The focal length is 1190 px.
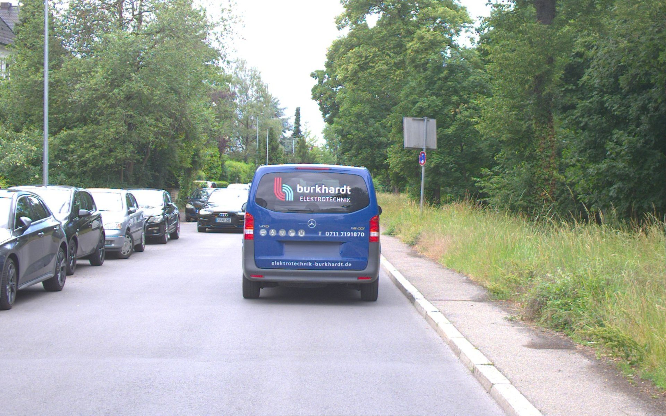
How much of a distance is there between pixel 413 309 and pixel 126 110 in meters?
35.2

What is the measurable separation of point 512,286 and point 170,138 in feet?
116

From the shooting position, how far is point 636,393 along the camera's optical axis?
29.2 feet

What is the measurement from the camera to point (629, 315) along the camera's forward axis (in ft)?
31.9

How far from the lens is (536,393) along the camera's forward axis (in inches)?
339

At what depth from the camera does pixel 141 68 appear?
5161 centimetres

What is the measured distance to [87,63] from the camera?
167 ft

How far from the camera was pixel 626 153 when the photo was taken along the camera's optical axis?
38127mm

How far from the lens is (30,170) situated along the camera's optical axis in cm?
4813

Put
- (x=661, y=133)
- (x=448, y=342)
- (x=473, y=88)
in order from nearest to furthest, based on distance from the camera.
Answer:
1. (x=448, y=342)
2. (x=661, y=133)
3. (x=473, y=88)

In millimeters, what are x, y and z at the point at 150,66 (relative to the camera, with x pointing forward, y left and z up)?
(53911, 8194, 6217)

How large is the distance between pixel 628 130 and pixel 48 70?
2857 cm

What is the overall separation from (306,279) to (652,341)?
19.5 feet

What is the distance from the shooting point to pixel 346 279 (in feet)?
49.2

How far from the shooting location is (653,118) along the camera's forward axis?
35.4m

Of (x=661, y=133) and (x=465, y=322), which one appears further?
(x=661, y=133)

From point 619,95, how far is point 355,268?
82.9 feet

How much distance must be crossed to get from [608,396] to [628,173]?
29.8 meters

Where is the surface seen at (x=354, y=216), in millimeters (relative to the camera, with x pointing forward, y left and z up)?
(15121, -301, -154)

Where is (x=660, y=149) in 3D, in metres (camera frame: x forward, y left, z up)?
(37.41, -10.37, 1.70)

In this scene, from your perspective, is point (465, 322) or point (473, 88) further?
point (473, 88)

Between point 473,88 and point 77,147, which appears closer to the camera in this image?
point 77,147

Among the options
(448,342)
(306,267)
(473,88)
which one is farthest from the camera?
(473,88)
